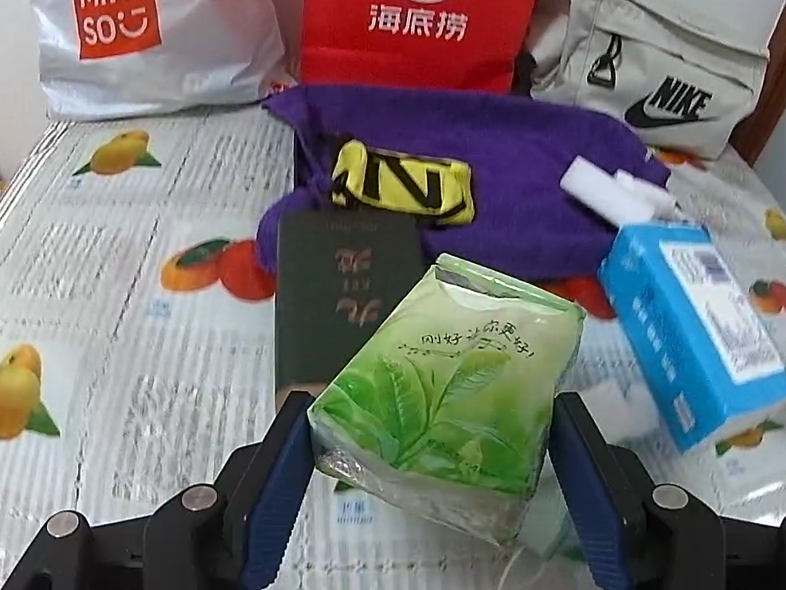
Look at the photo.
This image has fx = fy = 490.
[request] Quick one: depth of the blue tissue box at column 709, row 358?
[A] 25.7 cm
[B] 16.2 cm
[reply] A
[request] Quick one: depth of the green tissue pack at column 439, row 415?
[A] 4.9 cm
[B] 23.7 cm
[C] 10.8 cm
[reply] C
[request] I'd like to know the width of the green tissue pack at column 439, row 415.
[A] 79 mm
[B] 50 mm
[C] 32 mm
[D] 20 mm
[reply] B
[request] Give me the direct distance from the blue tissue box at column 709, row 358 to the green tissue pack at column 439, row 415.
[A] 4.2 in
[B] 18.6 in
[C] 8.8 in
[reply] C
